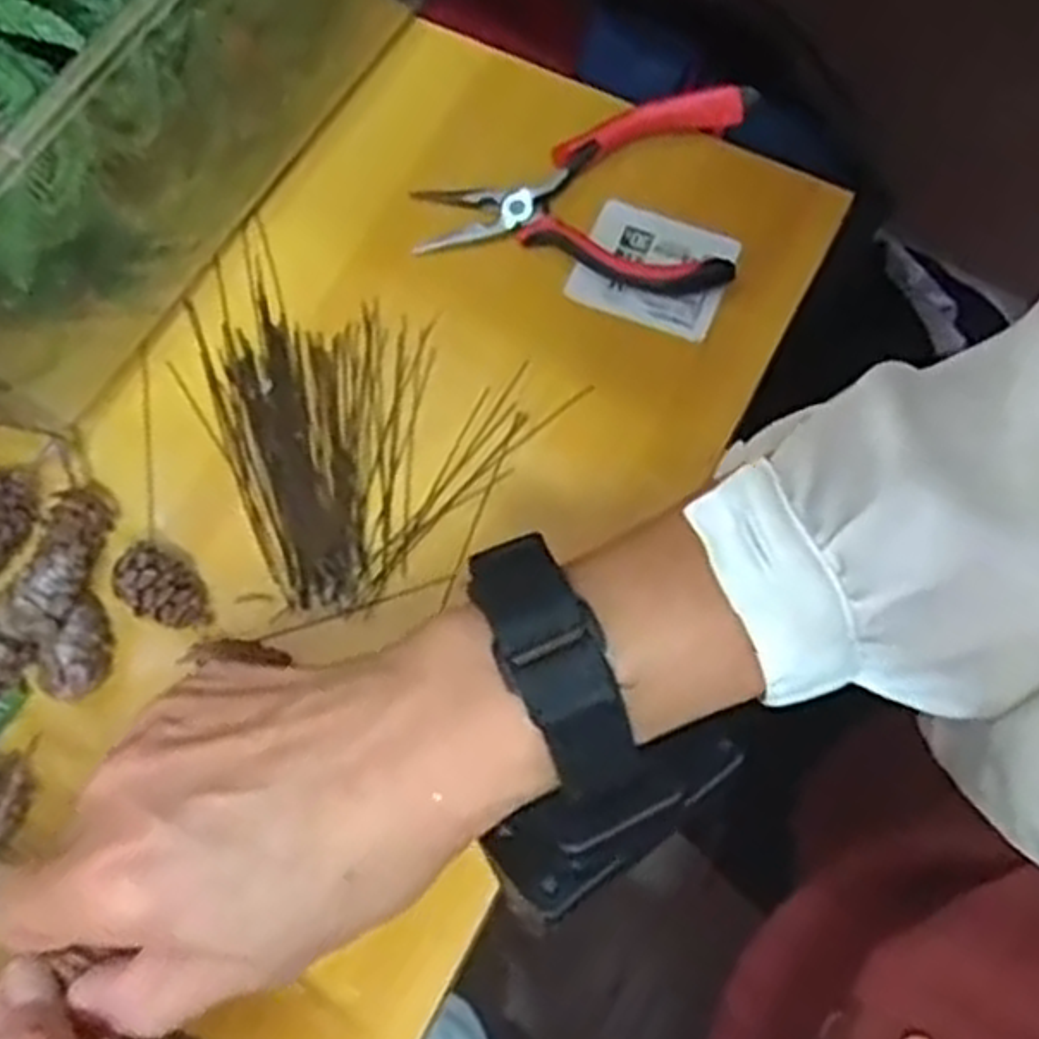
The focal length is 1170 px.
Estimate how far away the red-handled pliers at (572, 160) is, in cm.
46.6
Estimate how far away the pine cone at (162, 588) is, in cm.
41.1
